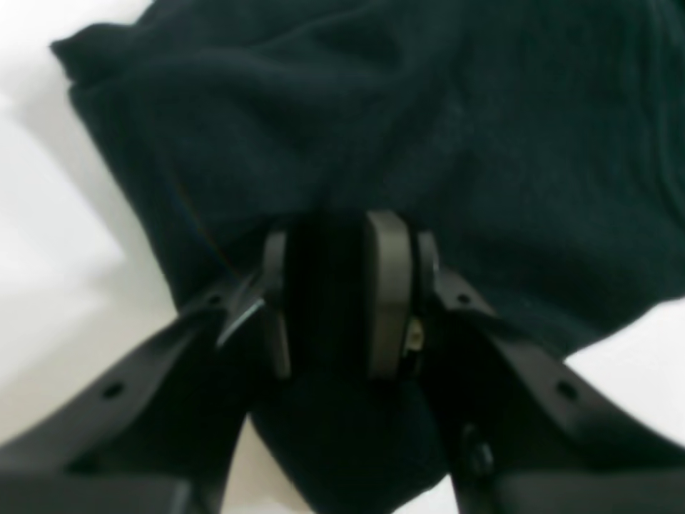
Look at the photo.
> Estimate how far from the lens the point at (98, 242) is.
About 0.106m.
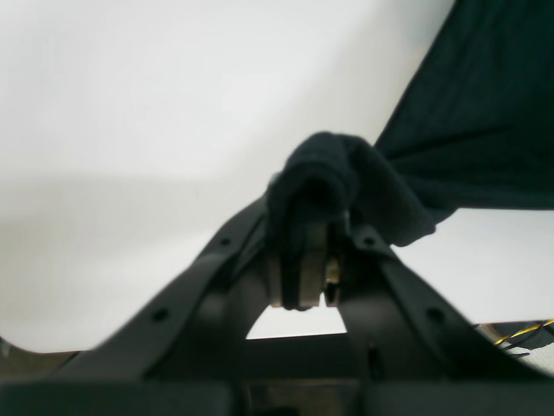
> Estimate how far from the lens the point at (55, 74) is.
About 0.220m.
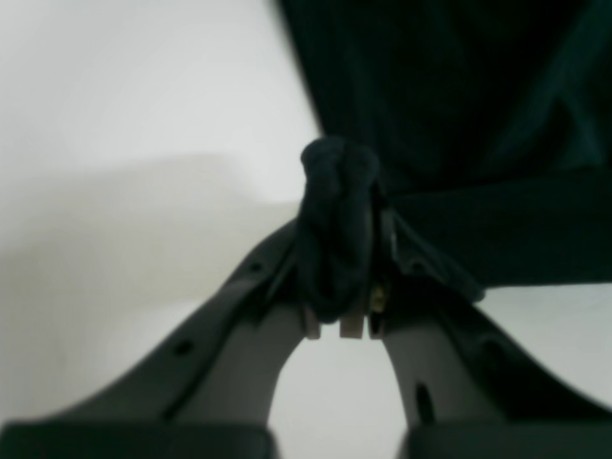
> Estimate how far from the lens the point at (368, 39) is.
About 0.141m.
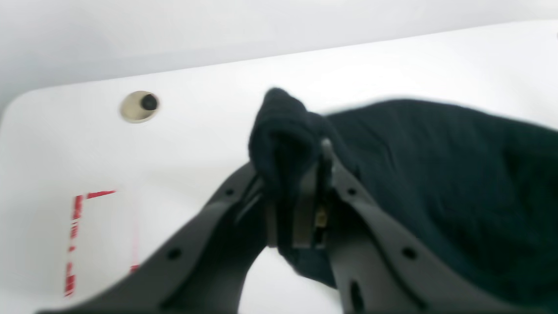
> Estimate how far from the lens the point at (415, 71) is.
About 0.474m.
